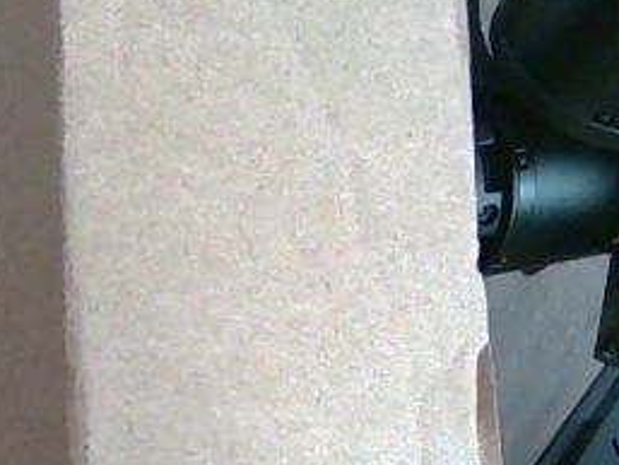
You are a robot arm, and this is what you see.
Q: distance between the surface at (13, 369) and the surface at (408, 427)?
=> 4 centimetres
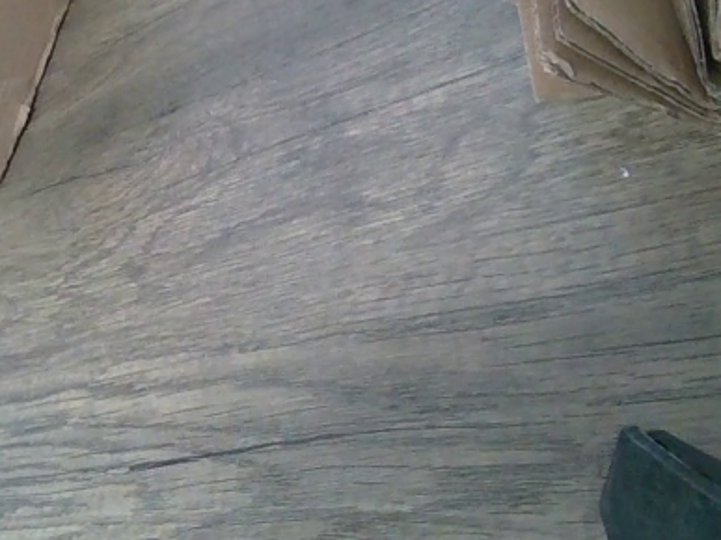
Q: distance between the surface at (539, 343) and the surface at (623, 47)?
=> 7 centimetres
